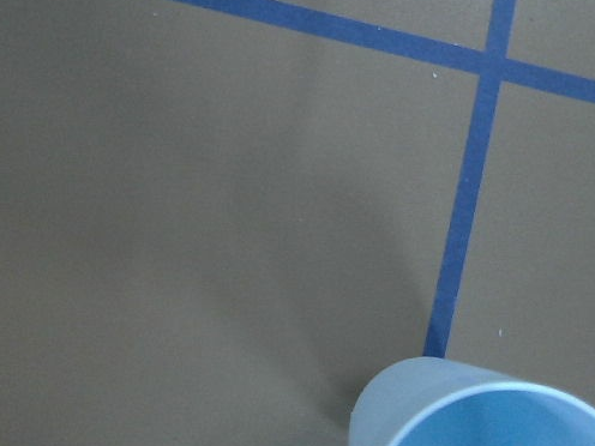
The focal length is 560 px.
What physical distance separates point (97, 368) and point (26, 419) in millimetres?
33

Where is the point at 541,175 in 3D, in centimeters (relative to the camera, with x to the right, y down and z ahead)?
(10.6, -2.1, 23.9)

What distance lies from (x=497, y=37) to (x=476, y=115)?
3.5 centimetres

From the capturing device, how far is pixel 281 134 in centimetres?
22.7

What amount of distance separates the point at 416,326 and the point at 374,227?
0.05m

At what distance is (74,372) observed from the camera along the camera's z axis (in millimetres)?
225

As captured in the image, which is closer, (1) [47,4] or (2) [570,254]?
(1) [47,4]

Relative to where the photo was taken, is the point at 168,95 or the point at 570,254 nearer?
the point at 168,95

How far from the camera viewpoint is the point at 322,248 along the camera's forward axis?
0.759 feet

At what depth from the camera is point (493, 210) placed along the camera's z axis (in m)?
0.24

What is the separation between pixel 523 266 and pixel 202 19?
171 millimetres

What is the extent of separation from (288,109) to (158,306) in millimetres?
95

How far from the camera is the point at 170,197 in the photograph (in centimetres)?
22.4

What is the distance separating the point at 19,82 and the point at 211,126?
0.07m

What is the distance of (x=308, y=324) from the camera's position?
0.23m

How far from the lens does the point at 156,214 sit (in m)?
0.22

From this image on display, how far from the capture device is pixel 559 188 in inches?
9.45

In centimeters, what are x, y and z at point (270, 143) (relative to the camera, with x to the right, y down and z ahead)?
(-1.1, -3.3, 22.7)

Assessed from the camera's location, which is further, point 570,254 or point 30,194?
point 570,254

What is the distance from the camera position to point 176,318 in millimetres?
227

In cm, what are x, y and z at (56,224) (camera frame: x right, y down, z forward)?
(-9.4, 0.1, 22.1)
